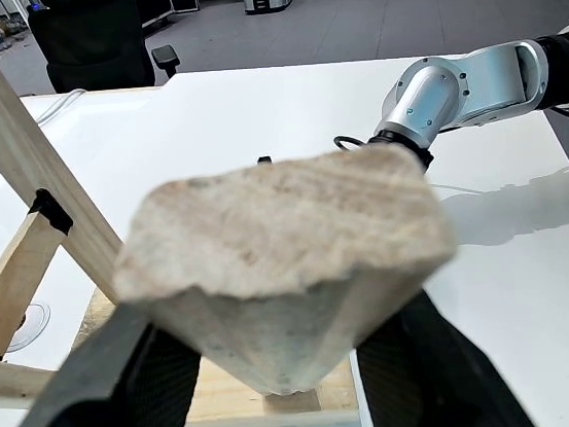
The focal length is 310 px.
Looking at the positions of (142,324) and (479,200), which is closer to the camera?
(142,324)

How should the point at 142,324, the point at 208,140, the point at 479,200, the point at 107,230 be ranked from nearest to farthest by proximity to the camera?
the point at 142,324, the point at 107,230, the point at 479,200, the point at 208,140

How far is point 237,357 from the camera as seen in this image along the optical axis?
78 mm

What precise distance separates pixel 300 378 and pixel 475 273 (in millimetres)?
246

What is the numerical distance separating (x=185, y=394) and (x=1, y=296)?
135 mm

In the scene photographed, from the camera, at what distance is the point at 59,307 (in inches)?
11.34

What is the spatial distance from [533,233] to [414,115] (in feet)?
0.55

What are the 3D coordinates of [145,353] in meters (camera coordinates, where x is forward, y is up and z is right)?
(0.056, -0.026, -0.026)

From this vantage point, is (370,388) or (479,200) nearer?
(370,388)

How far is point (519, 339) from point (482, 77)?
0.21 m

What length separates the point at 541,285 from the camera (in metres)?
0.27

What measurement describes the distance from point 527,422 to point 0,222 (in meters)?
0.53

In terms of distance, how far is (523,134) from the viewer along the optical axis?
16.60 inches

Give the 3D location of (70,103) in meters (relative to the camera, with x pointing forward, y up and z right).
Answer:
(0.633, 0.217, -0.426)

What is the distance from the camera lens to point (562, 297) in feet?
0.84

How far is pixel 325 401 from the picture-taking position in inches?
7.83

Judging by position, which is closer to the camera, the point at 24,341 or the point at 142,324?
the point at 142,324

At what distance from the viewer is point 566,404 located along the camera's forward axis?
0.657 ft

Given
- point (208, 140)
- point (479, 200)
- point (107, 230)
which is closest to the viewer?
point (107, 230)

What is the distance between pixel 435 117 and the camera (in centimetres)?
27.6

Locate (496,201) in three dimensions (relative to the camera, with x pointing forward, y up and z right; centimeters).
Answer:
(34.2, 1.2, 22.4)

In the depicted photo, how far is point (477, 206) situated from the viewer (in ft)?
1.11

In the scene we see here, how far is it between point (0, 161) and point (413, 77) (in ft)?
0.99
